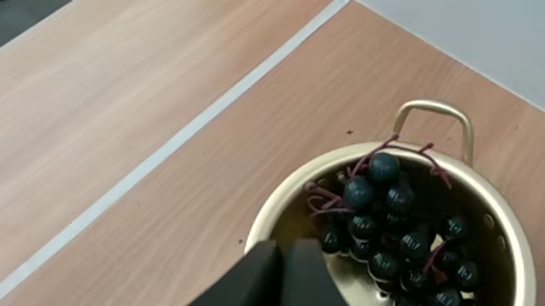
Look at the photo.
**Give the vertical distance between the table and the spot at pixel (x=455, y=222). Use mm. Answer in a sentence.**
It's 46 mm up.

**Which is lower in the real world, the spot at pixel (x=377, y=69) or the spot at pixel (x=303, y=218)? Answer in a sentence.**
The spot at pixel (x=377, y=69) is lower.

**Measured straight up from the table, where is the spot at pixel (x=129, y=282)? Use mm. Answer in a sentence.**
Its height is 0 mm.

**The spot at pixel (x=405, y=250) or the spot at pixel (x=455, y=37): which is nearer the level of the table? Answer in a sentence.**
It's the spot at pixel (x=455, y=37).

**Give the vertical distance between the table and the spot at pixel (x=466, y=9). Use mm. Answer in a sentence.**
It's 63 mm up.

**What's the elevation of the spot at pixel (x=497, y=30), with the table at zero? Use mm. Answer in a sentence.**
Its height is 58 mm.

